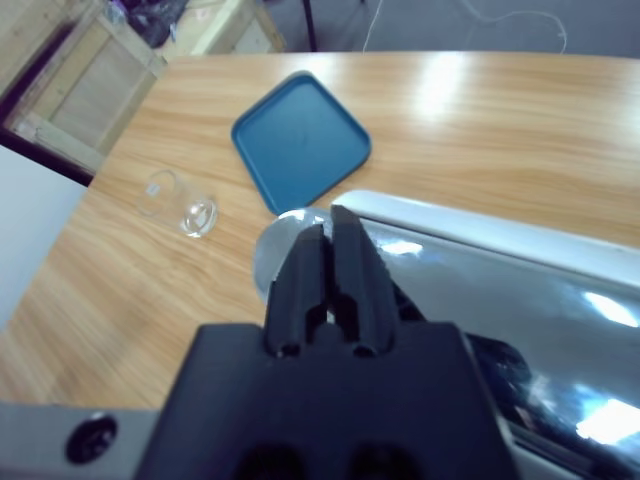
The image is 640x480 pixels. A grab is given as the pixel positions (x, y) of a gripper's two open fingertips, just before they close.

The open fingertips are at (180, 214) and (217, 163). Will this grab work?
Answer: No

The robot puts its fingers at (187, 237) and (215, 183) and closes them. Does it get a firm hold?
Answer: No

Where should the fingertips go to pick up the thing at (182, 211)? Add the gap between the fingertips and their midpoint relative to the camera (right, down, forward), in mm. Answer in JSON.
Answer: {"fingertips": [[155, 227], [189, 177]], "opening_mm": 90, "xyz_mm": [-231, -77, 441]}

